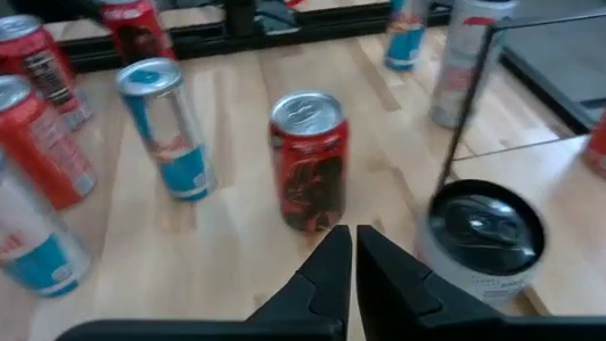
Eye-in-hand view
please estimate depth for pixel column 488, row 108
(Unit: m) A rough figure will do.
Roughly 0.47m
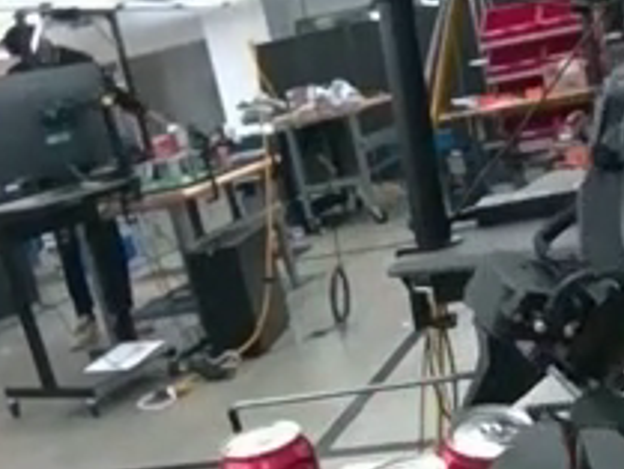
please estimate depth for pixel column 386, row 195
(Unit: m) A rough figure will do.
Roughly 6.35m
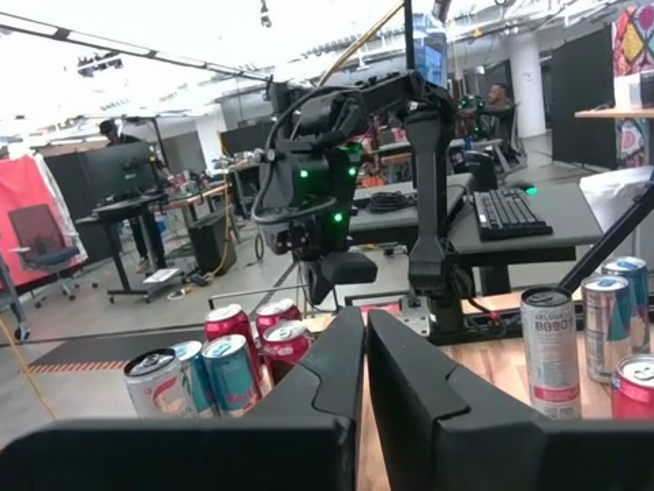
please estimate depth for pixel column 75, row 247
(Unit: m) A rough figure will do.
Roughly 4.74m
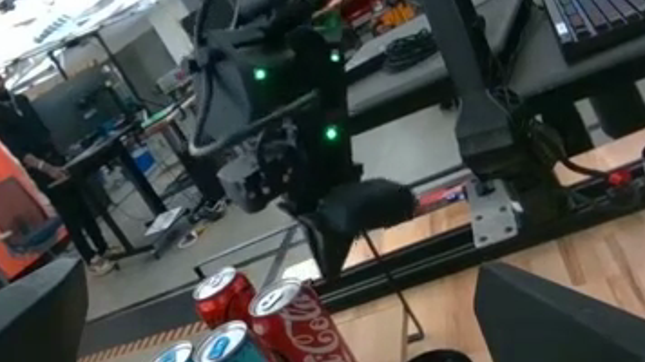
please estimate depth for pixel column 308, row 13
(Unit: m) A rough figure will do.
Roughly 0.44m
